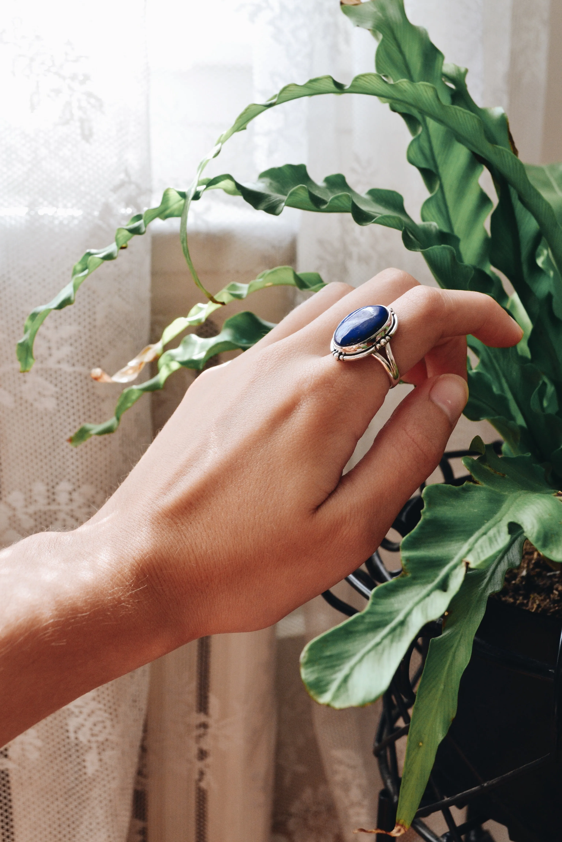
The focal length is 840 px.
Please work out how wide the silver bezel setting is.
1.7 cm

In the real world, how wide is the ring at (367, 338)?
2.1 cm

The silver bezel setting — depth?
24.9 cm

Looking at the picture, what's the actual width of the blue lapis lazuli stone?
0.9 cm

